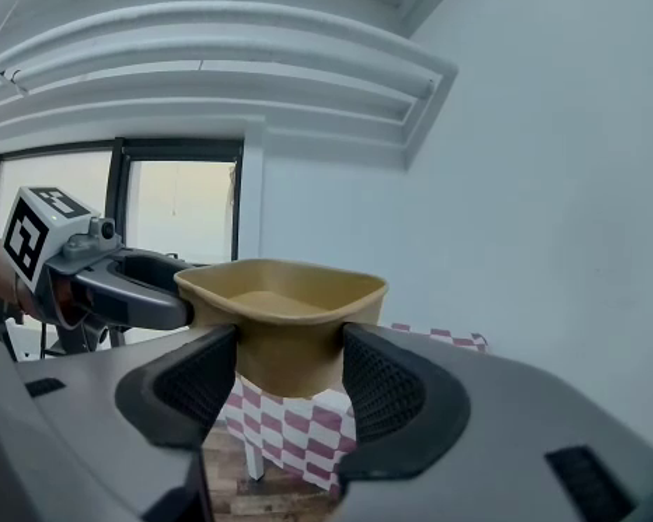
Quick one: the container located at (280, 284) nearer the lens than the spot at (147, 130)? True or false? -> true
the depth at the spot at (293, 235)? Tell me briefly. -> The depth is 114.5 centimeters.
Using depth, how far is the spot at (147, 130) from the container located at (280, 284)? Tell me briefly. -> Roughly 148.2 centimeters in a straight line.
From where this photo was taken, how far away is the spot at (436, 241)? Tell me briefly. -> The camera is 114.9 centimeters from the spot at (436, 241).
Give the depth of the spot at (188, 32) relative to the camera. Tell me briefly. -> 57.6 centimeters.
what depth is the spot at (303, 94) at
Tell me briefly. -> 103.8 centimeters from the camera.
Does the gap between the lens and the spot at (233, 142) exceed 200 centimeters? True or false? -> false
